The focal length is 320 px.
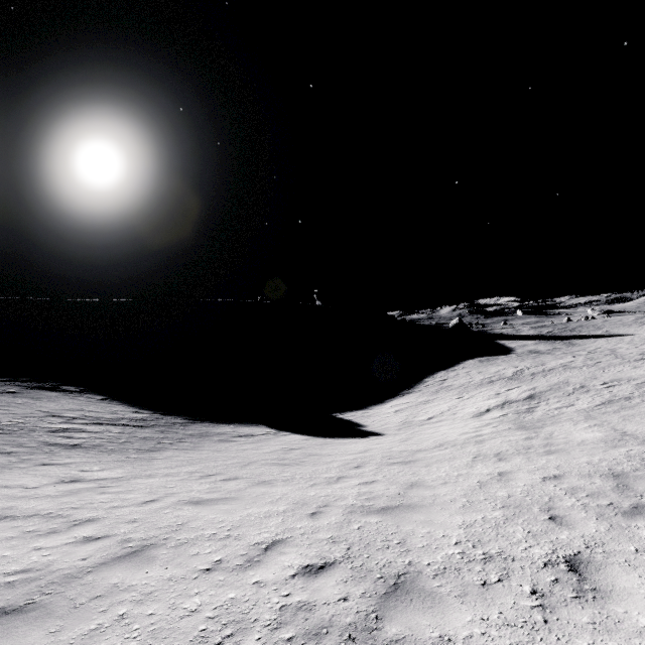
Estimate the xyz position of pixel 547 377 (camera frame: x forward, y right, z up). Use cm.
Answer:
(2395, 1673, -408)

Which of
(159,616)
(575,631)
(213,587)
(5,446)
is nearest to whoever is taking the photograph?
(575,631)

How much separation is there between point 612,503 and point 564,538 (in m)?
1.73

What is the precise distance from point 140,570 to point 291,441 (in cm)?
1227

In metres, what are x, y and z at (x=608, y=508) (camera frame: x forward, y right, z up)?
(5.34, 4.73, -3.08)

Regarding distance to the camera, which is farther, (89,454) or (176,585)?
(89,454)

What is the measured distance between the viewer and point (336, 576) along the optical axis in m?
4.19

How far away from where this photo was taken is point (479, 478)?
25.5ft

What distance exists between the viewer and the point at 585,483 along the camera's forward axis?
257 inches

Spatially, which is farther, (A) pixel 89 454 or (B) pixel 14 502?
(A) pixel 89 454

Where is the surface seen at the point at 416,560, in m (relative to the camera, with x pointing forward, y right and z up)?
(4.47, 1.31, -3.31)

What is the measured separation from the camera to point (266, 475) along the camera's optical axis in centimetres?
1001

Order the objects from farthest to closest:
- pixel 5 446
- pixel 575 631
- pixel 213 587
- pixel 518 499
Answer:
pixel 5 446, pixel 518 499, pixel 213 587, pixel 575 631

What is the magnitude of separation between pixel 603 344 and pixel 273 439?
149 ft

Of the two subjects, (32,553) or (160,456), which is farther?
(160,456)

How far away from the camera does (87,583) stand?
435cm

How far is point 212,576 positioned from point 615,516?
6.14m

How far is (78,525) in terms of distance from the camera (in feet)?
20.4

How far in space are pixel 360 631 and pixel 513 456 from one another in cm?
791

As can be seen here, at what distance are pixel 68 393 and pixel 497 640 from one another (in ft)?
106

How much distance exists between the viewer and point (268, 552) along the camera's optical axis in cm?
495

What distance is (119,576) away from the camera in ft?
14.7

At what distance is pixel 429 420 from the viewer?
61.9 ft
